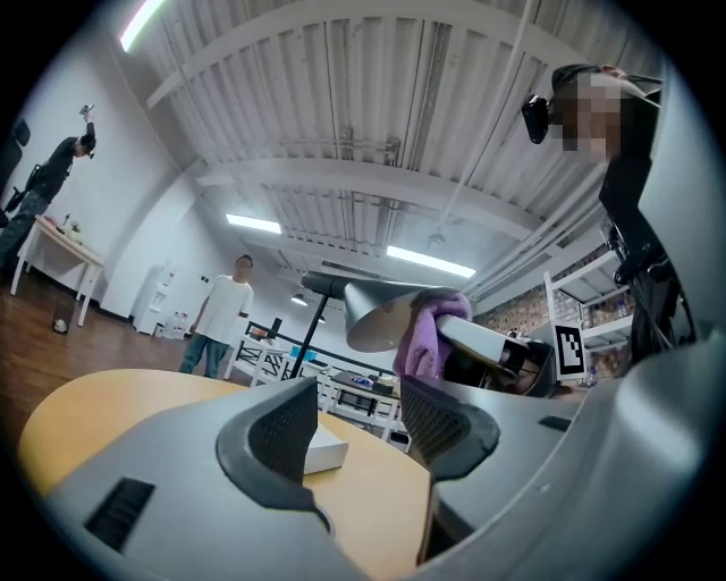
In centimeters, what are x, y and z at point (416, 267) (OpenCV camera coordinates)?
(109.0, -42.1, 321.3)

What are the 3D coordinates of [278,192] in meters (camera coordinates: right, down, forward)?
(-1.337, -1.578, 2.425)

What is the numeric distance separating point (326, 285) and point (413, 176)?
6.008ft

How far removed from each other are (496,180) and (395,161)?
43.51 inches

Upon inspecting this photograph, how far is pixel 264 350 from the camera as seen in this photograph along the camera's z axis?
2.152m

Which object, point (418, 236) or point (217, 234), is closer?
point (418, 236)

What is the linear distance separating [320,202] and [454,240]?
209.6 cm

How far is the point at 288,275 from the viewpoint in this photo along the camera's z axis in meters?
4.959

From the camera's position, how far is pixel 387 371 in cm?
278.3

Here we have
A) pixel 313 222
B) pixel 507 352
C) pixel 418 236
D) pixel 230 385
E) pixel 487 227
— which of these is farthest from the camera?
pixel 313 222

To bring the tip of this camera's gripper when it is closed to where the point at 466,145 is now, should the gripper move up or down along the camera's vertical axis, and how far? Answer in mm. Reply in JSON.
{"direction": "up", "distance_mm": 1408}

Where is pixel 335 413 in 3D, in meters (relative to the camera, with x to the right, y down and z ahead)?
(-0.417, 2.057, 2.443)

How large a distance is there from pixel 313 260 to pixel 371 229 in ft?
6.831

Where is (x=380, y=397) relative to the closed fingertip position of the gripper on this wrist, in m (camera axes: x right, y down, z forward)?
(0.204, 1.102, 1.522)

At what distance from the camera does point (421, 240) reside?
254.4 cm

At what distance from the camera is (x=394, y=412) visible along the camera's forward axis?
5.167 feet

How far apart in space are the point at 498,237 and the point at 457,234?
0.581 meters

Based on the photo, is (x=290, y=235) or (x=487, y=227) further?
(x=290, y=235)

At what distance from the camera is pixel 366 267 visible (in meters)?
3.286

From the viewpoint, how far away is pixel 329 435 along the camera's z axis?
1.337ft

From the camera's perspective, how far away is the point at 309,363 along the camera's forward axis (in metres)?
2.093

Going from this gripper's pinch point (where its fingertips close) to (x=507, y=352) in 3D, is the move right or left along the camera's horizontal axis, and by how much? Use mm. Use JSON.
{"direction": "right", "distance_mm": 133}

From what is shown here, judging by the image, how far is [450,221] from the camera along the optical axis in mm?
2045

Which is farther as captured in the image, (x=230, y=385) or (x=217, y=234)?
(x=217, y=234)

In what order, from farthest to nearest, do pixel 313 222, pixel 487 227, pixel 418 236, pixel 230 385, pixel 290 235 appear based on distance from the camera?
pixel 290 235 → pixel 313 222 → pixel 418 236 → pixel 487 227 → pixel 230 385

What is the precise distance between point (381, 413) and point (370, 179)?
11.807ft

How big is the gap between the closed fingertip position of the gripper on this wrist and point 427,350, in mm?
66
